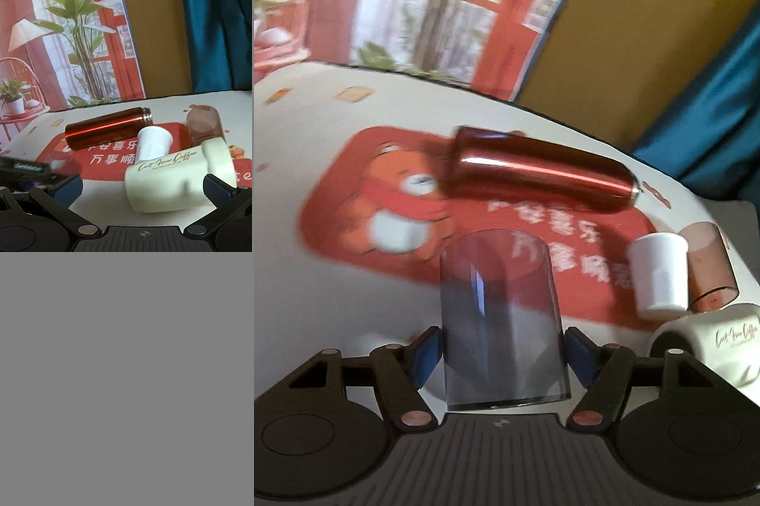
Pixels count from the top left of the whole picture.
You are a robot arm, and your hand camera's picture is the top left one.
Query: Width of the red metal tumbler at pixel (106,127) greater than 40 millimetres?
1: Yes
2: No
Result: 1
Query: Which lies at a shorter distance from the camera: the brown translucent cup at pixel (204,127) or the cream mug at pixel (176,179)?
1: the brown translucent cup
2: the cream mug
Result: 2
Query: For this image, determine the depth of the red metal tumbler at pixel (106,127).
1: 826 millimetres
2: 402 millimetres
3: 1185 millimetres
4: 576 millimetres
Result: 2
